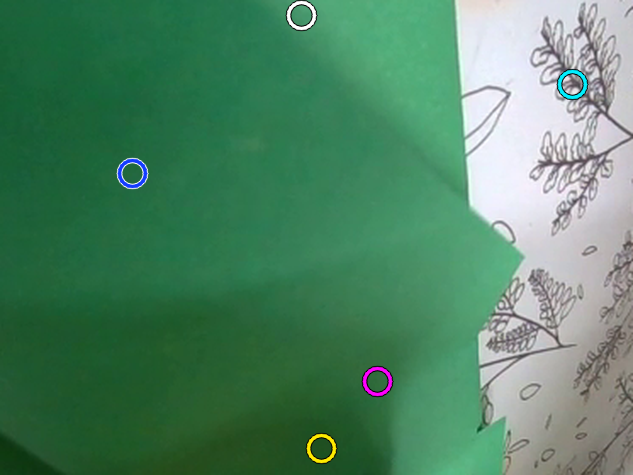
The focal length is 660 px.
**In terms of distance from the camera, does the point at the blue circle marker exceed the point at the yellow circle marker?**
no

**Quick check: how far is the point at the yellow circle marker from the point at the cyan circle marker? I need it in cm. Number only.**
6.2

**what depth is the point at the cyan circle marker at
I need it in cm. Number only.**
9.4

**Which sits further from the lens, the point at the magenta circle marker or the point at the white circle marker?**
point at the magenta circle marker

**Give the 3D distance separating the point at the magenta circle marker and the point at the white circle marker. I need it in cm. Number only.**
4.5

